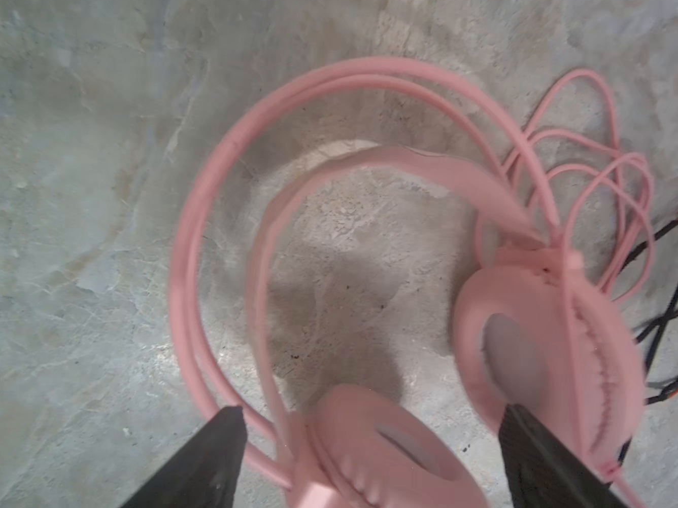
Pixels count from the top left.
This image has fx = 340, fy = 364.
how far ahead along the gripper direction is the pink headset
6.0 centimeters.
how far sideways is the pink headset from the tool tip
Right: 8.7 centimeters.
